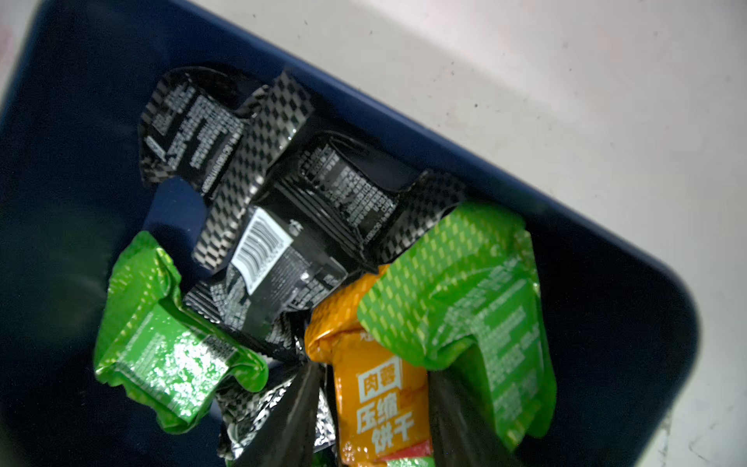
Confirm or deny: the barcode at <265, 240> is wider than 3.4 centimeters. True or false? false
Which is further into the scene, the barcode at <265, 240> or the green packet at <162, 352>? the green packet
